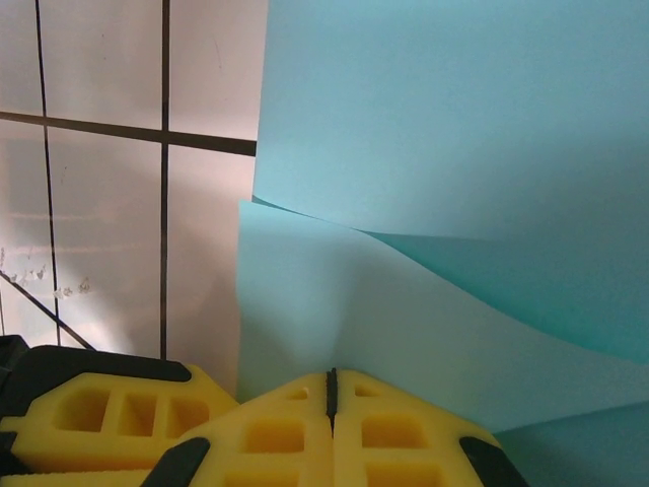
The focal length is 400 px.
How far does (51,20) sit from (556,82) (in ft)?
0.64

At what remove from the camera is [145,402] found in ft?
0.33

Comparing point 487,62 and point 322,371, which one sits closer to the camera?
point 487,62

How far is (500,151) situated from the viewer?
67mm

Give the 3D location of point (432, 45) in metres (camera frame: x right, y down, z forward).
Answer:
(0.020, -0.036, 0.072)

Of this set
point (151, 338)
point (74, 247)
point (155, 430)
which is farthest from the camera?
point (74, 247)

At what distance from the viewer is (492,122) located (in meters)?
0.07

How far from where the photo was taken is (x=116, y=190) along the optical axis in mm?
150

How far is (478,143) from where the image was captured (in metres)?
0.07

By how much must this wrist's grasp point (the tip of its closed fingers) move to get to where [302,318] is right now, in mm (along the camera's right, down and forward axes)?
(-7, -17, 7)

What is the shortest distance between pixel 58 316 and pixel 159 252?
0.11 meters

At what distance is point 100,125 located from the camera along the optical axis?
5.95 inches

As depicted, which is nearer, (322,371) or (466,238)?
(466,238)

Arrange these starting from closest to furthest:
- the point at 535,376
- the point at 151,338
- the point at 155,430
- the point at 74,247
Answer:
the point at 535,376
the point at 155,430
the point at 151,338
the point at 74,247

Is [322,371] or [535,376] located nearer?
[535,376]

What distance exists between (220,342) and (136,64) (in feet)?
0.31

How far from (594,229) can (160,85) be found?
12.2cm

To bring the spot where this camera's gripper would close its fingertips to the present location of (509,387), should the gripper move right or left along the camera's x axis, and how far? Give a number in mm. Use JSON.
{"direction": "right", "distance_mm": 30}

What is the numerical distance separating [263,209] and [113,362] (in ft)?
0.18

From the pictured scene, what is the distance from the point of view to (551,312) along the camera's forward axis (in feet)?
0.21

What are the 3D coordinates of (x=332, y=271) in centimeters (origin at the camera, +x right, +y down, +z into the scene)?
(0.2, 0.5, 9.2)

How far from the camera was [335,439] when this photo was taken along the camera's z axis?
6.3 centimetres

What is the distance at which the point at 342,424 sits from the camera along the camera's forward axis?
0.07m

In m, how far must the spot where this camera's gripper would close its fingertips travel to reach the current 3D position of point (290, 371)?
0.02

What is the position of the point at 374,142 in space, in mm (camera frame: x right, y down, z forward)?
(10, -21, 81)

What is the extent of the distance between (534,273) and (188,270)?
0.330 ft

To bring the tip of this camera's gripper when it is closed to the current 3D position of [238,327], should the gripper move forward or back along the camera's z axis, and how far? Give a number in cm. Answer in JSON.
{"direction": "forward", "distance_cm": 2.3}
